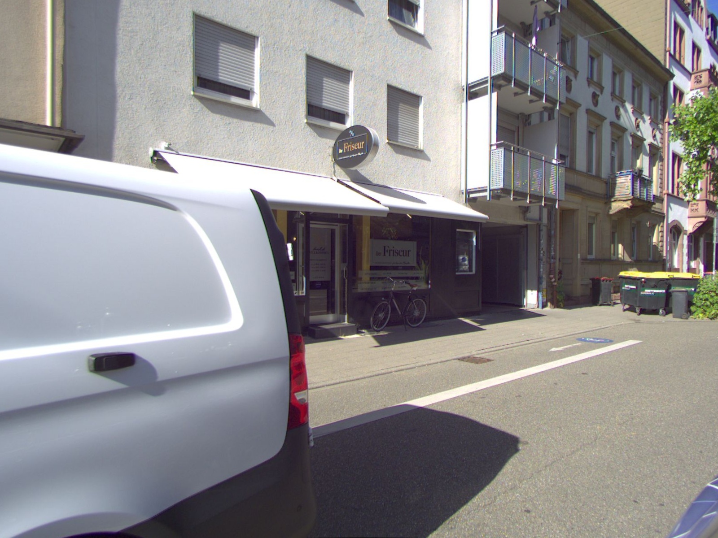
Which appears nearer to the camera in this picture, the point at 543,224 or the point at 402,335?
the point at 402,335

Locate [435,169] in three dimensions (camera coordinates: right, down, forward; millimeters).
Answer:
(1989, -2475, 11408)

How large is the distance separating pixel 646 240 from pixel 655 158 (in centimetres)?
449

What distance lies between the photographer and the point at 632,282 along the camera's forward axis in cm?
1451

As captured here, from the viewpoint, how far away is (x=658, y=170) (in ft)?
72.9

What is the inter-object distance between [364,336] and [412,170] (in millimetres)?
4229

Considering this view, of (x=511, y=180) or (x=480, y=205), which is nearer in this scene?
(x=511, y=180)

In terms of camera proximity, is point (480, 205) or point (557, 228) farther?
point (557, 228)

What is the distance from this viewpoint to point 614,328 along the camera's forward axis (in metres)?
11.0

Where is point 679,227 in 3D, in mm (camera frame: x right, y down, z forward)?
(18249, -2263, 24972)

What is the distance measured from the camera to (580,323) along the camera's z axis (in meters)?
11.9

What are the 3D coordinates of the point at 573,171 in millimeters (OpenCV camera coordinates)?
(7894, -3418, 16133)

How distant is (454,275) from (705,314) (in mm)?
8385

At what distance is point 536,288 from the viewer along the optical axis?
14902 mm

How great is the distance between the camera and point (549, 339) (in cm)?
964

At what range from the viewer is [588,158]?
666 inches

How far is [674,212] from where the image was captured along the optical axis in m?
23.4

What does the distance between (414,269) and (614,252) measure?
12944 mm

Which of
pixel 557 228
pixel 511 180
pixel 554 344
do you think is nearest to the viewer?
pixel 554 344

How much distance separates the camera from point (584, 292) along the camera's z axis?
16.6 m

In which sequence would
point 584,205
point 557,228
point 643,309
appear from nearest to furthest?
point 643,309
point 557,228
point 584,205

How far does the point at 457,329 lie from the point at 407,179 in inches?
144

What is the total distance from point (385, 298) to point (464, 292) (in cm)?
332
